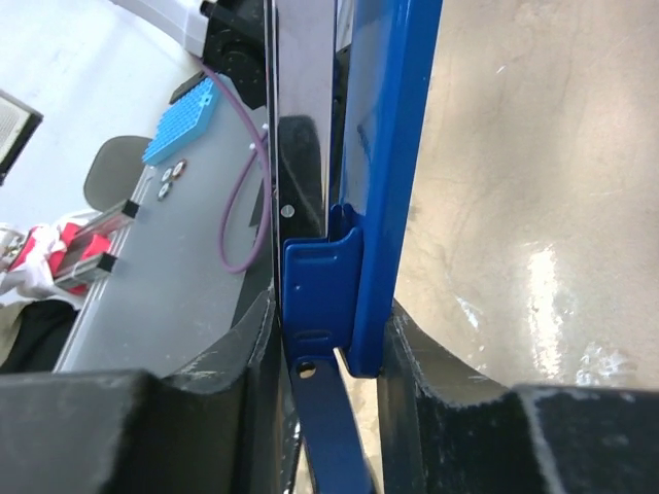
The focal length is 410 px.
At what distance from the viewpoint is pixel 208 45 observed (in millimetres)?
334

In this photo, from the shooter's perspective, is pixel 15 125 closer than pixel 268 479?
No

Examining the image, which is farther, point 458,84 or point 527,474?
point 458,84

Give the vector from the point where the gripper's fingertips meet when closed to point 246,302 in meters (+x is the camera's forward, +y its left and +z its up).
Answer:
(0.235, 0.085, -0.028)

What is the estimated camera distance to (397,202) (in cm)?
9.8

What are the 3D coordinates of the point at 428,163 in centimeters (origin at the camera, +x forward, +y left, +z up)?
(31.4, -7.1, 7.0)

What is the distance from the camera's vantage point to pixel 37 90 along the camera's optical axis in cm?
225.7

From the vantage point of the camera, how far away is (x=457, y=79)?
1.098 ft

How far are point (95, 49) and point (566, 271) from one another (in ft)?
9.591

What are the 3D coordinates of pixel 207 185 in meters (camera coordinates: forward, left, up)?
(0.580, 0.187, 0.097)

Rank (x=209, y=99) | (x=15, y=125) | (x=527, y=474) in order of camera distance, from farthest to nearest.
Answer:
1. (x=15, y=125)
2. (x=209, y=99)
3. (x=527, y=474)

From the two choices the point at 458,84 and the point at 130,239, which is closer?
the point at 458,84

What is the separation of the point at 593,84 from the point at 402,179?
0.228 metres

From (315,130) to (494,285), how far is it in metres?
0.173

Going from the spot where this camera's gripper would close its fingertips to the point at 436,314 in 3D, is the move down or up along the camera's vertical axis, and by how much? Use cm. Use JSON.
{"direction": "down", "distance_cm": 2.0}

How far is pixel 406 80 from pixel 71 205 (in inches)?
104.26

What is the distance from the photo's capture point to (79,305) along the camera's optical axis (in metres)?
0.888

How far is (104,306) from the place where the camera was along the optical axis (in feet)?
2.137

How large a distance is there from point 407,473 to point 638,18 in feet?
1.016

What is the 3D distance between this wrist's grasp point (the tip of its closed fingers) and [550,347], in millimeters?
124

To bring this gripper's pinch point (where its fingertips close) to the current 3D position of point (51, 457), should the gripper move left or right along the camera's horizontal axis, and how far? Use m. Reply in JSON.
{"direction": "left", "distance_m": 0.020}

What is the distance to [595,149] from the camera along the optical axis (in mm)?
231

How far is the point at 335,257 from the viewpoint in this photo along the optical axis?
107mm

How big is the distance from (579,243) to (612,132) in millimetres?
71

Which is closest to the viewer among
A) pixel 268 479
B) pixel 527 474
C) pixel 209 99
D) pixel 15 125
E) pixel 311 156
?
pixel 527 474

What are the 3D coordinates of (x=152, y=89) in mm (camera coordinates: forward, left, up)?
(2549, 1173, 1044)

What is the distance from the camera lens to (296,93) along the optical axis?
0.097 meters
